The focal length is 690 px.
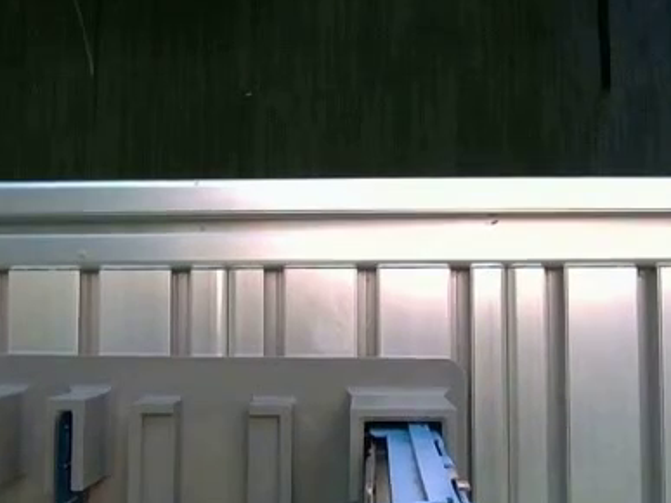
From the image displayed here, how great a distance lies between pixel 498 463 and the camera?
0.923 ft

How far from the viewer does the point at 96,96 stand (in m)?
1.129

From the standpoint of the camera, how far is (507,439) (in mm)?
282

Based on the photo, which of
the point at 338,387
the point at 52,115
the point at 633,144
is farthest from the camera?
the point at 52,115

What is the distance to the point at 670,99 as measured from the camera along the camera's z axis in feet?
3.502

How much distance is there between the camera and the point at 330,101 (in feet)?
3.608

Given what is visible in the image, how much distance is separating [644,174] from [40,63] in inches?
38.80

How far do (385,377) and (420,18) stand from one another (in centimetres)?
93.4

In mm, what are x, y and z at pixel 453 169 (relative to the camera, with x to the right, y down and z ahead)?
(186, -129, 1076)

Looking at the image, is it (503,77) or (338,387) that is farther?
(503,77)

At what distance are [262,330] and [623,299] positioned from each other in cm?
15.3

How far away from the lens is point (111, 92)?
112.7 centimetres

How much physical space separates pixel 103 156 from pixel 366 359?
0.945 m

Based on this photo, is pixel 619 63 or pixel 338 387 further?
pixel 619 63

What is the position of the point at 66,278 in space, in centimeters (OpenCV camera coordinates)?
(-11.4, 1.2, 29.4)

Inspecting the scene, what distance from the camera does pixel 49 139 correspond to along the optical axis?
1.130 m

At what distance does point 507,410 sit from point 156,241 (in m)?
0.164

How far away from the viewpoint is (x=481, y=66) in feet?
3.575

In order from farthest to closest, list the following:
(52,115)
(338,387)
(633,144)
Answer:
(52,115)
(633,144)
(338,387)

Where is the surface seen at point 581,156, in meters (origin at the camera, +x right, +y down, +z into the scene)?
(0.387, -0.148, 1.065)

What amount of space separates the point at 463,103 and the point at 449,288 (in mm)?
850

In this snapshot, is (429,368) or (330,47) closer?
(429,368)

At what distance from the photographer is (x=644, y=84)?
3.518ft
